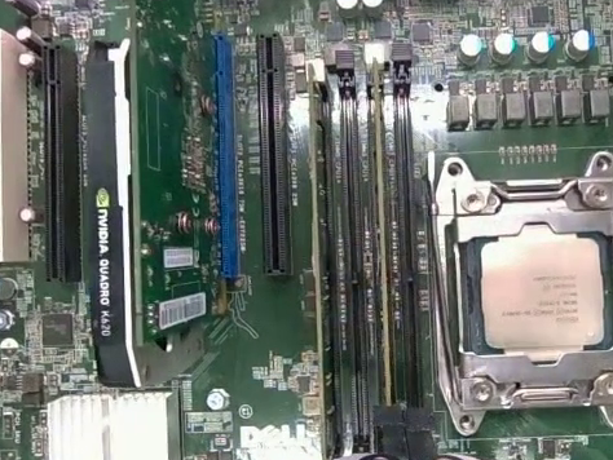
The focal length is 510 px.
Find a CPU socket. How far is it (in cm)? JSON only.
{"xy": [541, 322], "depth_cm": 18.4}
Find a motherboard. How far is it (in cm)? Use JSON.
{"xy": [402, 188], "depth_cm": 19.3}
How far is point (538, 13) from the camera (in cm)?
19.5
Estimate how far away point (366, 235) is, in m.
0.192
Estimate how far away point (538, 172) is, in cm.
19.3
